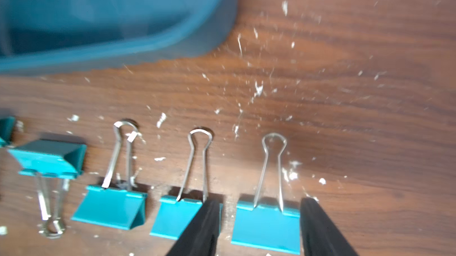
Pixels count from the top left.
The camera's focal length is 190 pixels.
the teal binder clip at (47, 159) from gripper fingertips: 19 cm.
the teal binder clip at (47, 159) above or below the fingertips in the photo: Above.
